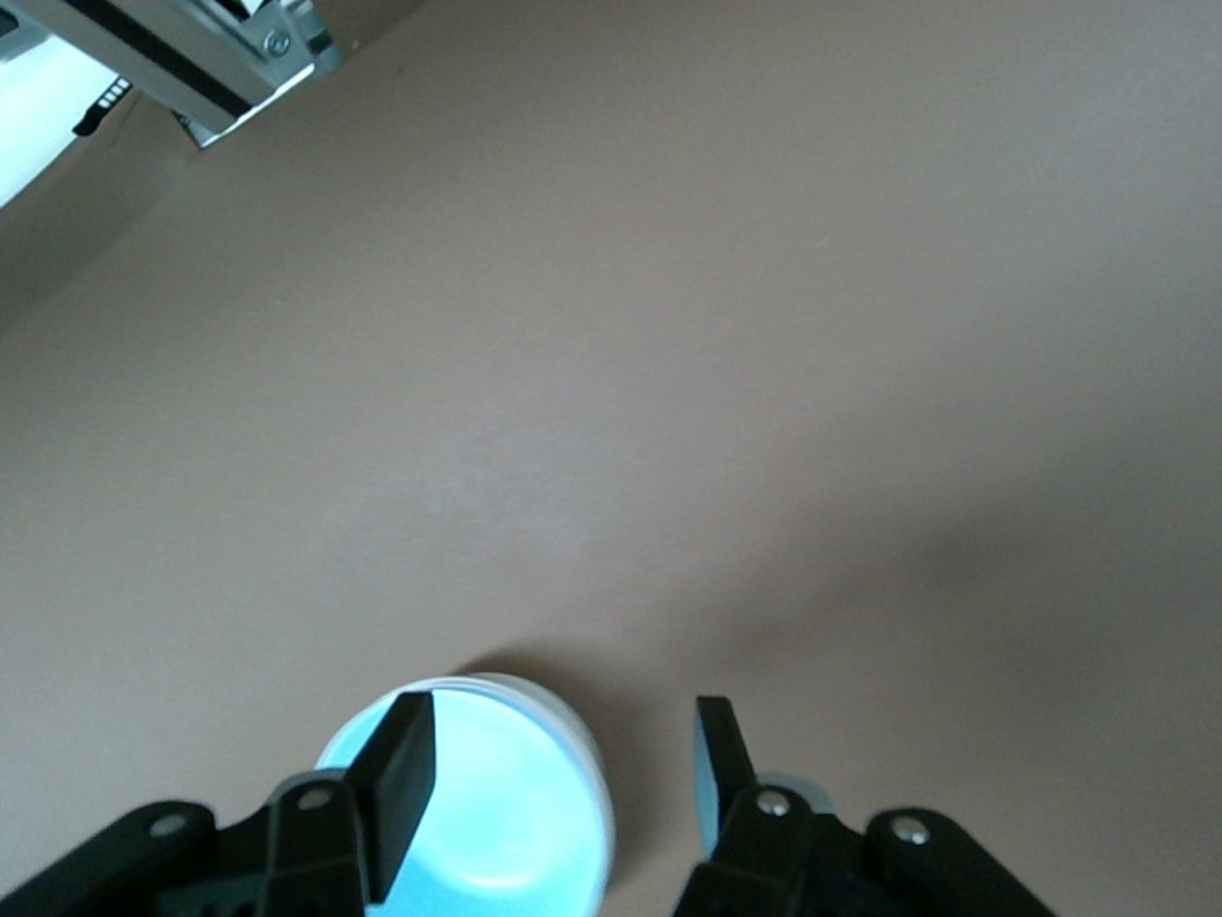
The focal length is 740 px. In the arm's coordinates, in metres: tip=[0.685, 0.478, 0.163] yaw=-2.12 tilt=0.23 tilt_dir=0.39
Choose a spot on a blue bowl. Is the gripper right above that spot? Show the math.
Blue bowl: pixel (487, 822)
Where the gripper would land: (659, 603)
Gap right in the picture ≈ -0.075 m
Gap up in the picture ≈ -0.094 m
Picture right, in the arm's axes = (cos(yaw), sin(yaw)) = (cos(-2.12), sin(-2.12)) = (-0.522, -0.853)
Picture up, in the arm's axes = (-sin(yaw), cos(yaw)) = (0.853, -0.522)
Move = gap right · picture right + gap up · picture up = -0.075 · (-0.522, -0.853) + (-0.094) · (0.853, -0.522) = (-0.041, 0.113) m
Target = tip + move = (0.685, 0.478) + (-0.041, 0.113) = (0.644, 0.591) m
Length of the move = √((-0.041)² + 0.113²) = 0.120 m
Lined up (within 0.02 m)? 0.120 ≥ 0.02, so no
